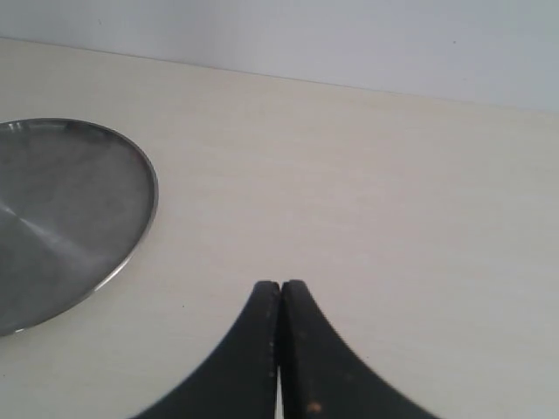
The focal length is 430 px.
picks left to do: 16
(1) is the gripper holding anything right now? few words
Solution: No, nothing held
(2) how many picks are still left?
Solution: There are 16 picks left.
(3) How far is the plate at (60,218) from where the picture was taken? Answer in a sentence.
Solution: In camera coordinates, the plate at (60,218) has a depth of 41.1cm.
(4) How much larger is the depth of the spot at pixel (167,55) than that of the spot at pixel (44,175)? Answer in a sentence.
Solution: Along the optical axis, the spot at pixel (167,55) is offset behind the spot at pixel (44,175) by 16.6cm.
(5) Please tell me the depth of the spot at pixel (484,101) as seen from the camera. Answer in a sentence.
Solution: Looking through the camera, the spot at pixel (484,101) is about 59.3cm away.
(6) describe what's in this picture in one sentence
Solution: A dark gripper points over a mostly bare, pale tabletop with a round dark grey metallic plate or tray partly in view at the left edge.
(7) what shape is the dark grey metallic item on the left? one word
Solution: Round
